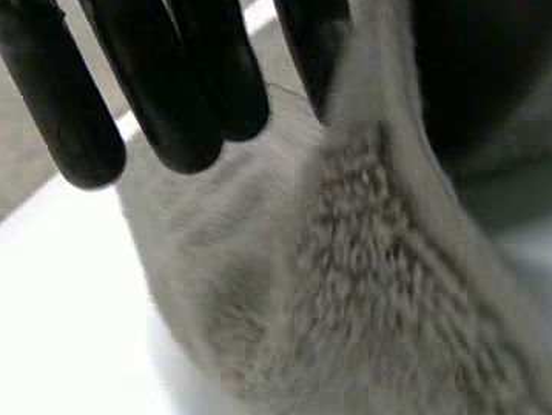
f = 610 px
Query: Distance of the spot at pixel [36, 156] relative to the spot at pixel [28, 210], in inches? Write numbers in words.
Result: Two inches
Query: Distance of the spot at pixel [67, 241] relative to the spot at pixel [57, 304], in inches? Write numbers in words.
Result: Three inches
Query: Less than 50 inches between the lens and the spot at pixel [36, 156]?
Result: Yes
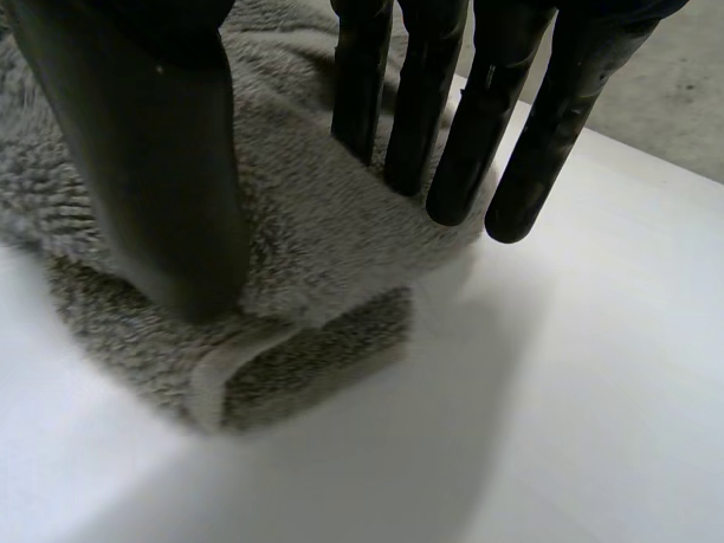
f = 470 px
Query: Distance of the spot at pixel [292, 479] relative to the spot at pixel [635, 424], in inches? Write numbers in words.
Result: Six inches
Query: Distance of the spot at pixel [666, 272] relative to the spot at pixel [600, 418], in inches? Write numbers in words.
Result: Seven inches
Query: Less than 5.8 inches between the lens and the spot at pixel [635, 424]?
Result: No
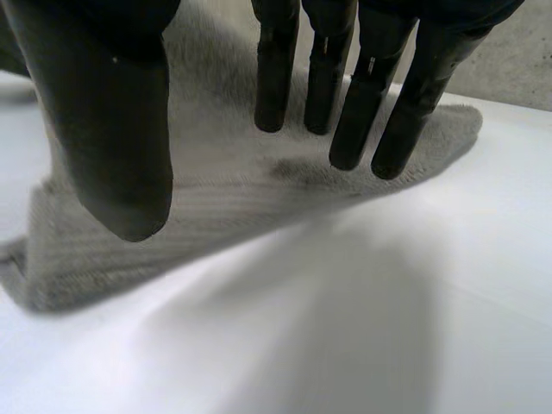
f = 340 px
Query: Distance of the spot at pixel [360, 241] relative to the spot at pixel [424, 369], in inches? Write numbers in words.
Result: Four inches
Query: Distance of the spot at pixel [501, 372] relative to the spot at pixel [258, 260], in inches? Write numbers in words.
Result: Six inches
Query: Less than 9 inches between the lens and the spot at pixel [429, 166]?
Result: No
